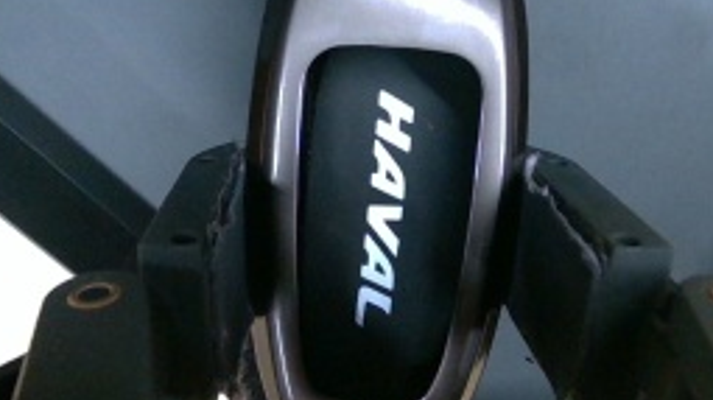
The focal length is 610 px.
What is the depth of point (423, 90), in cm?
7.9
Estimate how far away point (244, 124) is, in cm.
14.5
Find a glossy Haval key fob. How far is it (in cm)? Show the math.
Location: (387, 121)
Edge pixels: (251, 175), (502, 187)
Apparent size = sqrt((502 - 251)^2 + (187 - 175)^2) = 251 px
Physical size: about 3.4 cm
Depth = focal length * physical size / apparent size = 610 * 3.4 / 251 = 8.3 cm
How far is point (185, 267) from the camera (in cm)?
6.8
